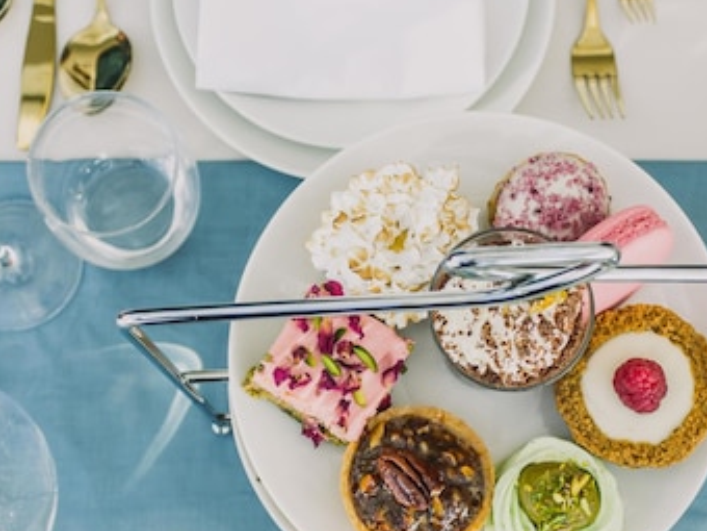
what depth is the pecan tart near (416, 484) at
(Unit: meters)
0.571 m.
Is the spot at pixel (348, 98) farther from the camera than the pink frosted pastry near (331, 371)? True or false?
True.
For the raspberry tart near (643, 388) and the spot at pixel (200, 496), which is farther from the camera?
The spot at pixel (200, 496).
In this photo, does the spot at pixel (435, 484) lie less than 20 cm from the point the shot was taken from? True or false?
False.
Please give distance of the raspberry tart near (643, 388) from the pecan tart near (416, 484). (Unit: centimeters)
11.0 cm.
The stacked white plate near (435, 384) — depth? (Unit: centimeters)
60.8 cm.
